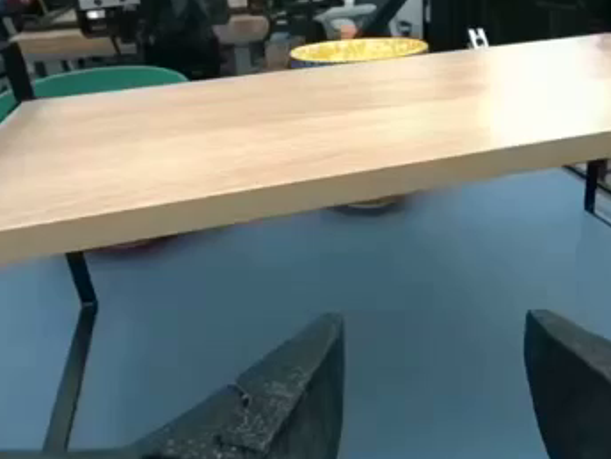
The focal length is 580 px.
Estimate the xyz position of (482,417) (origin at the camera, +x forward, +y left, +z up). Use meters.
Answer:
(0.295, -0.094, -0.100)

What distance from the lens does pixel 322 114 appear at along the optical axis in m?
0.297

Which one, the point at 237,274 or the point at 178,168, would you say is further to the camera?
the point at 237,274

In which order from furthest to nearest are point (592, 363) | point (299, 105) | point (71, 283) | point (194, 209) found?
point (71, 283)
point (299, 105)
point (194, 209)
point (592, 363)

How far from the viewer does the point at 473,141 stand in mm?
245

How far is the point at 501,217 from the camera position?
505mm

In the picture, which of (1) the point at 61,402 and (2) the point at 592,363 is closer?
(2) the point at 592,363

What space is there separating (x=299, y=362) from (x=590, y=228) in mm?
463

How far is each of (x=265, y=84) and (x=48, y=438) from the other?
0.758ft

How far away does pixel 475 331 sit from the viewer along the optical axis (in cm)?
36.2

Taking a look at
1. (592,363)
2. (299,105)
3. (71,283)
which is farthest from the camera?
(71,283)

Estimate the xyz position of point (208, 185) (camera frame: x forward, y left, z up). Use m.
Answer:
(0.224, 0.036, 0.016)

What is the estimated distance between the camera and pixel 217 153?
10.01 inches

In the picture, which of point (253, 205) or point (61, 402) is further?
point (61, 402)

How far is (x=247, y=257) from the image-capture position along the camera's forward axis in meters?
0.474

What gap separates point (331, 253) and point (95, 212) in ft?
0.915

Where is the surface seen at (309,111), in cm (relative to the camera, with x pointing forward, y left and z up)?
(30.5, -0.3, 6.2)

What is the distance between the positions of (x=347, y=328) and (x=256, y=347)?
0.059 meters

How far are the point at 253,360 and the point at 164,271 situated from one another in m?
0.140

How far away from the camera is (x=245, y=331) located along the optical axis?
15.13 inches

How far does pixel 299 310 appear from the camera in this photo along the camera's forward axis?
1.323 feet

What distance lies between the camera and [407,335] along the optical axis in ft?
1.205

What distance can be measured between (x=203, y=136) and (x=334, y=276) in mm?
192
